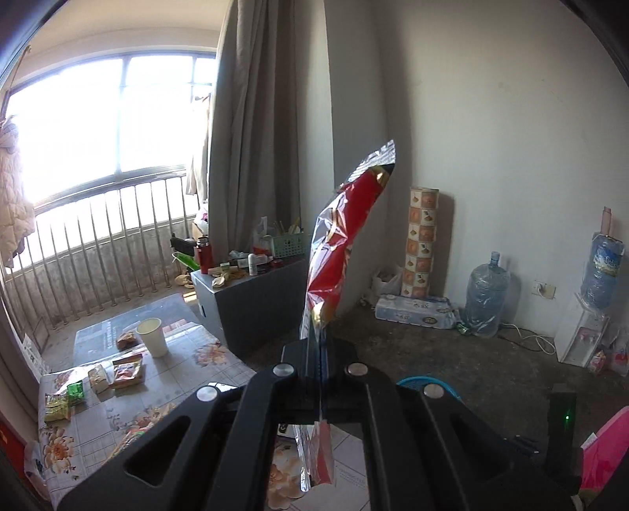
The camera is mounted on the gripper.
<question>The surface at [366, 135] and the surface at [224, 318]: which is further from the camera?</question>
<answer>The surface at [366, 135].</answer>
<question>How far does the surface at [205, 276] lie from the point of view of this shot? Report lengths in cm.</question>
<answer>116 cm.</answer>
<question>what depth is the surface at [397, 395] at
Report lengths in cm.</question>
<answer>6 cm.</answer>
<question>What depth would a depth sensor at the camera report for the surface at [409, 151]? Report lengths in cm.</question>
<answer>143 cm.</answer>
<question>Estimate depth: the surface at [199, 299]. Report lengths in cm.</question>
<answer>121 cm.</answer>
